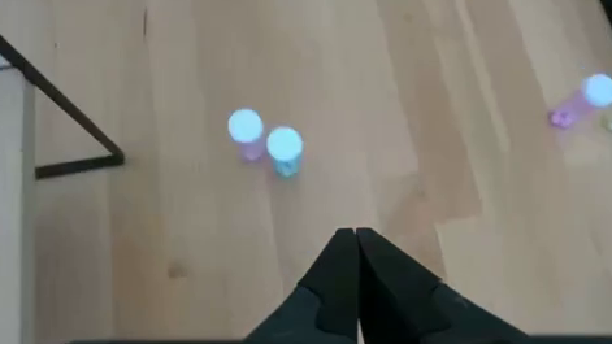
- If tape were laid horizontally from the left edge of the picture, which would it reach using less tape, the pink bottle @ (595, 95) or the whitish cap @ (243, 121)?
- the whitish cap
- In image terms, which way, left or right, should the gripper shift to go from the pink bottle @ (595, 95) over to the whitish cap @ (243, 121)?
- left
